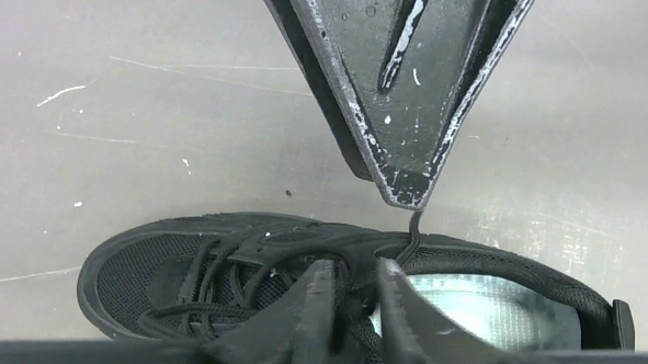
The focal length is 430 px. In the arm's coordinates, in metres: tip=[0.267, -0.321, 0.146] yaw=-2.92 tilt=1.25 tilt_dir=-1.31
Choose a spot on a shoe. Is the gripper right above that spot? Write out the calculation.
Shoe: at (173, 277)
Where the gripper would land: (360, 282)
Gap right in the picture: about -0.096 m
Gap up in the picture: about 0.011 m
Picture right, in the arm's axes = (cos(yaw), sin(yaw)) = (cos(-2.92), sin(-2.92)) = (-0.976, -0.220)
Picture up, in the arm's axes = (-sin(yaw), cos(yaw)) = (0.220, -0.976)
Move = gap right * picture right + gap up * picture up = -0.096 * (-0.976, -0.220) + 0.011 * (0.220, -0.976) = (0.096, 0.010) m
Goal = tip + move = (0.267, -0.321) + (0.096, 0.010) = (0.363, -0.311) m
Length of the move = sqrt(0.096^2 + 0.010^2) = 0.097 m
Lined up (within 0.02 m)? 0.097 >= 0.02, so no
